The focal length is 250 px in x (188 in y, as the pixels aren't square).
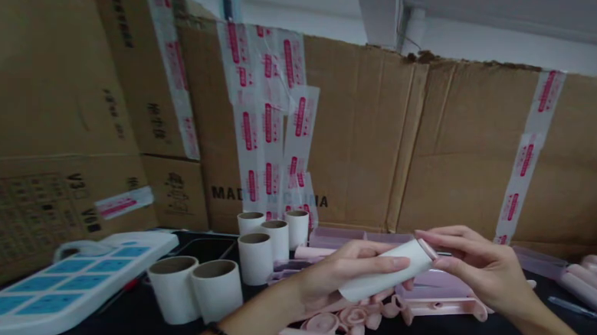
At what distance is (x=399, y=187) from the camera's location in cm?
48.5

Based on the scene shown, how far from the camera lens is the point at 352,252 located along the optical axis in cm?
24.6

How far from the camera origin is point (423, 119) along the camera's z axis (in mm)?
446

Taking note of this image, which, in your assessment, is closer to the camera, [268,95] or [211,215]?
[268,95]

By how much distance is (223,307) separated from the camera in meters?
0.306

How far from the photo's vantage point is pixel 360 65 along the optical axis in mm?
454

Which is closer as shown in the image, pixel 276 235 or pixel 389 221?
pixel 276 235

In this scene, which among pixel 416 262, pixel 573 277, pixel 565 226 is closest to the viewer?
pixel 416 262

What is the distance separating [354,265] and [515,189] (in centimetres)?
45.0

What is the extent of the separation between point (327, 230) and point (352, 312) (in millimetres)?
263

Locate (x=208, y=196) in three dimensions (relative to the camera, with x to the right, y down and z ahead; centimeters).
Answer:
(-17.2, 8.5, 60.6)

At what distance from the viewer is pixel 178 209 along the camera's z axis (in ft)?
2.062

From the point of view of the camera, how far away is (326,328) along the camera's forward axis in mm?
272

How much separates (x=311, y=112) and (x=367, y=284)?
396 millimetres

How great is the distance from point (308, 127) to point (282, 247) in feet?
0.950

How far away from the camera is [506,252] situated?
0.567ft

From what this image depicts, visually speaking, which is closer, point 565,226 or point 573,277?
point 573,277

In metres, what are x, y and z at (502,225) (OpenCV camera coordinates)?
(0.435, 0.155, 0.429)

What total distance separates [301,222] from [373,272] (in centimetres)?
31.9

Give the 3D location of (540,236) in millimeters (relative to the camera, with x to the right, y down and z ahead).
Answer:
(543, 195, 409)

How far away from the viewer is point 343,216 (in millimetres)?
535

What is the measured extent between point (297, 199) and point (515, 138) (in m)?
0.463

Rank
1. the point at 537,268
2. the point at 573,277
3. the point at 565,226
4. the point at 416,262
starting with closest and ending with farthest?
the point at 416,262, the point at 573,277, the point at 537,268, the point at 565,226
